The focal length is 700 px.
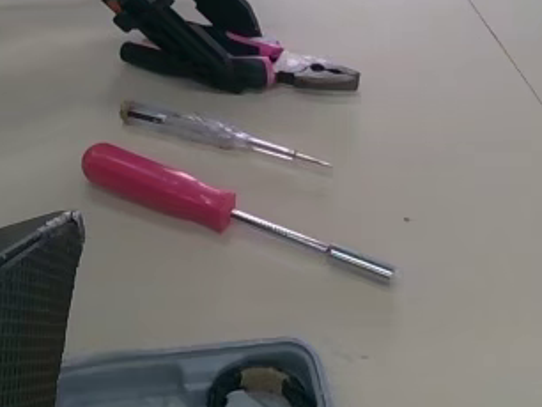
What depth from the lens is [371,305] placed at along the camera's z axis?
0.34m

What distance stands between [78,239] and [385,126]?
0.34 metres

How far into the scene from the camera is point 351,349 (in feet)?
1.06

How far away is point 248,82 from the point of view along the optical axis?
428 millimetres

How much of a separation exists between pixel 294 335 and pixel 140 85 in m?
0.20

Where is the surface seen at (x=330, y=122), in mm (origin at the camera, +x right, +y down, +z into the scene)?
(36, -50, 424)

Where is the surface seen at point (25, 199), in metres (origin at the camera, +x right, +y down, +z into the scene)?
(-0.134, -0.003, 0.374)

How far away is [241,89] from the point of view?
434 mm

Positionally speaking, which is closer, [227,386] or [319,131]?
[227,386]

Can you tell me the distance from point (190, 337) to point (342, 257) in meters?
0.09

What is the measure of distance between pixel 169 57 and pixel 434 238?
0.641ft

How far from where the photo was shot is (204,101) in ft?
1.42

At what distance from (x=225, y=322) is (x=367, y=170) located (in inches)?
4.99

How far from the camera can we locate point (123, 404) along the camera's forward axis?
290mm

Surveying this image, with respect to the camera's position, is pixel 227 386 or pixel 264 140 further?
pixel 264 140

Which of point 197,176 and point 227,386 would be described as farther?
point 197,176

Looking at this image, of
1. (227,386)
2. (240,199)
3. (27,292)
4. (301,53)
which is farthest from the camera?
(301,53)

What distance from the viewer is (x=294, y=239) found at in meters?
0.36

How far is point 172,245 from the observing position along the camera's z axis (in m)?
0.36

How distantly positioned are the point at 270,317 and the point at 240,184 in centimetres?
8.6

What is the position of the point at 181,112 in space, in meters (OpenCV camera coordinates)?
(-0.056, -0.057, 0.425)

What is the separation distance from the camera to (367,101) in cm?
43.8

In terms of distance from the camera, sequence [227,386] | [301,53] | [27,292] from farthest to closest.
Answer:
[301,53] > [227,386] > [27,292]
